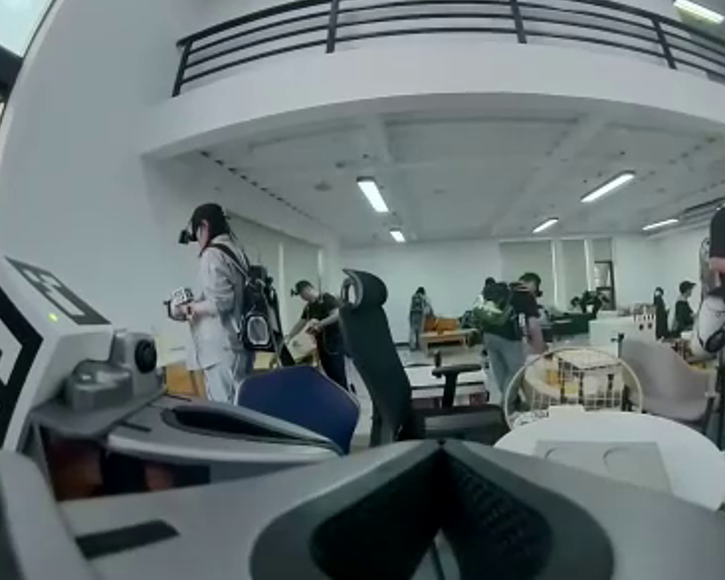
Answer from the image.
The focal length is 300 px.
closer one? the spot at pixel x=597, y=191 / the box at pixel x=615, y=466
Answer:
box at pixel x=615, y=466
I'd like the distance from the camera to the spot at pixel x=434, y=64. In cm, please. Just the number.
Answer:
174.4
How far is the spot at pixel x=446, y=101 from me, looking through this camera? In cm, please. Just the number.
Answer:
183.1
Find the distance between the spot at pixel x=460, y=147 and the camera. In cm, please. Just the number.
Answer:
295.6
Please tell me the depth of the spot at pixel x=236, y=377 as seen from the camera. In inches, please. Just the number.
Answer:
58.8
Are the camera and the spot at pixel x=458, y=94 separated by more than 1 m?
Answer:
Yes
